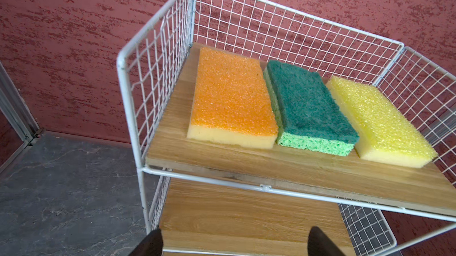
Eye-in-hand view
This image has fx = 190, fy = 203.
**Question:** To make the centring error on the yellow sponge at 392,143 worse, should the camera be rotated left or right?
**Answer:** left

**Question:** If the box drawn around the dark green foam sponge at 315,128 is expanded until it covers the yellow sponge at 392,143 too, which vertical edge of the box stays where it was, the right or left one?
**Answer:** left

